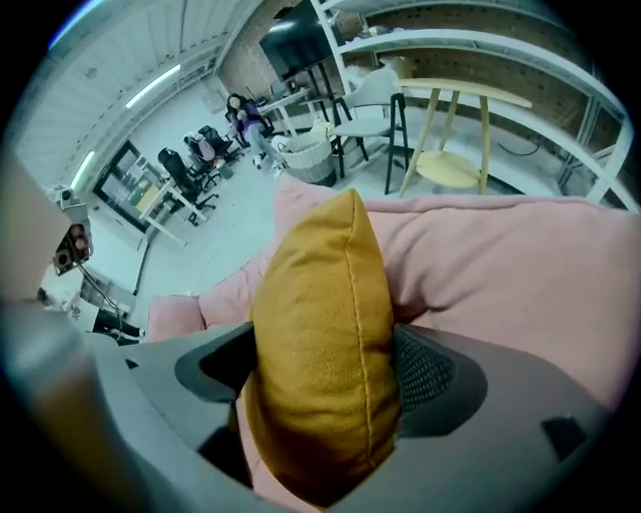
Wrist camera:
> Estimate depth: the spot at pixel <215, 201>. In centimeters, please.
218.5 cm
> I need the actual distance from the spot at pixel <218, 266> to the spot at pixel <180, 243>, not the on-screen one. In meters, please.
1.434 m
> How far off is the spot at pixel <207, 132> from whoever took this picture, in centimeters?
270.4 cm
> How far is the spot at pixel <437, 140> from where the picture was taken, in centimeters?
96.9 cm
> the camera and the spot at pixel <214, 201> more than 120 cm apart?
Yes
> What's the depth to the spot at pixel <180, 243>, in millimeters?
1883 mm
